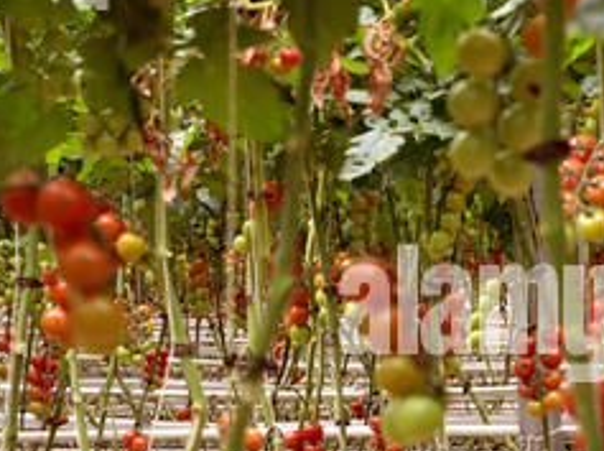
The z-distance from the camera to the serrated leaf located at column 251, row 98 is 1.00 m.
